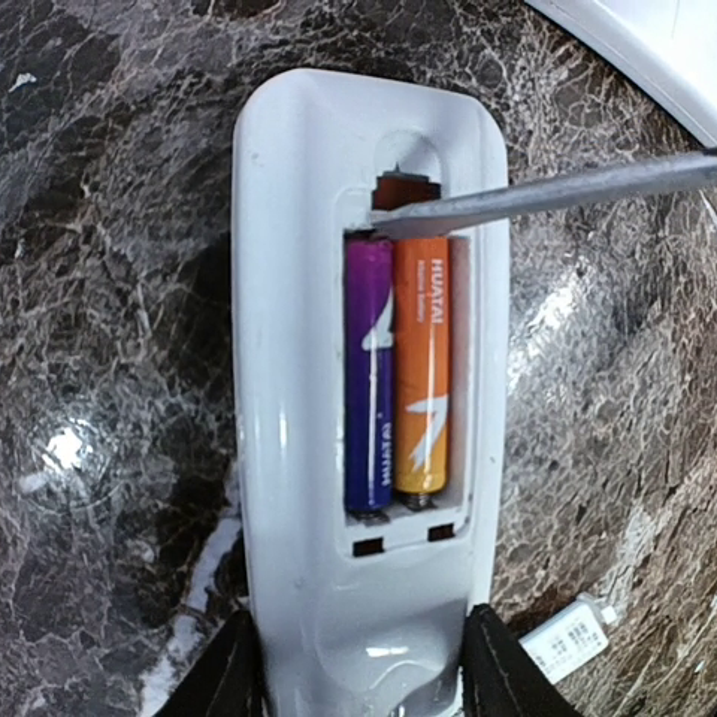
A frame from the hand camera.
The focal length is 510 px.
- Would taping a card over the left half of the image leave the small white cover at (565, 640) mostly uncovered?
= yes
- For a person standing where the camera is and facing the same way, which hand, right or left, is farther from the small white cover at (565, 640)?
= left
